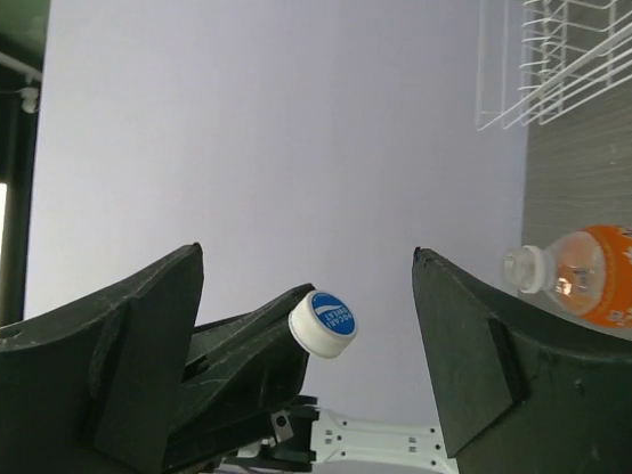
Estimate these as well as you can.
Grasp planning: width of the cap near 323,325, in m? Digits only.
0.029
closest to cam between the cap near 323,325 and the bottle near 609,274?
cap
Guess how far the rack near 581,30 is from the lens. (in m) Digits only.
0.598
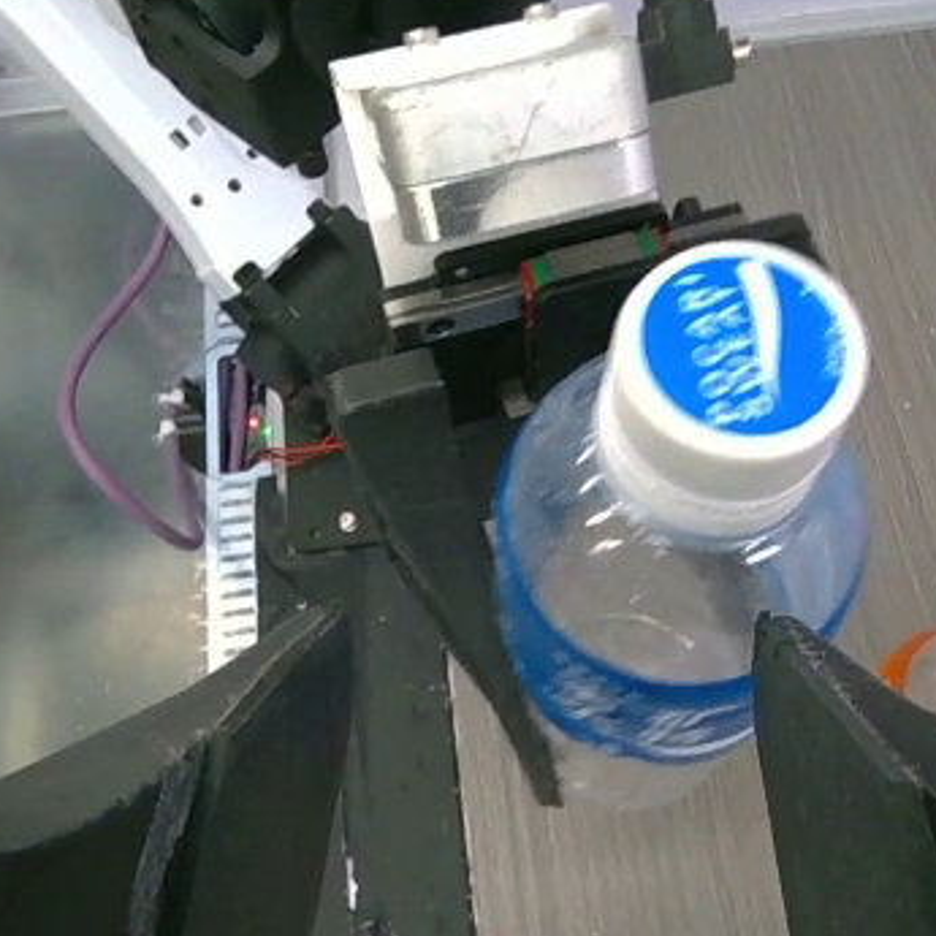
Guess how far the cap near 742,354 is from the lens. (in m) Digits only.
0.118
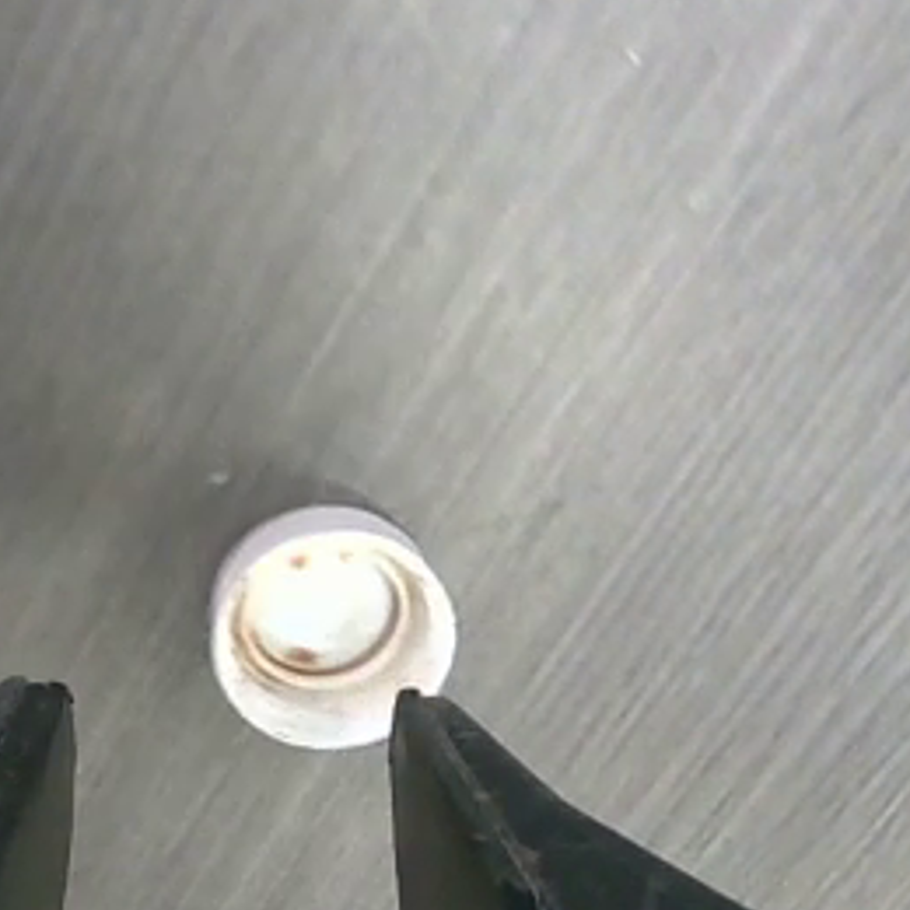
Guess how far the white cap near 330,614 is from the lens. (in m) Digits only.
0.175
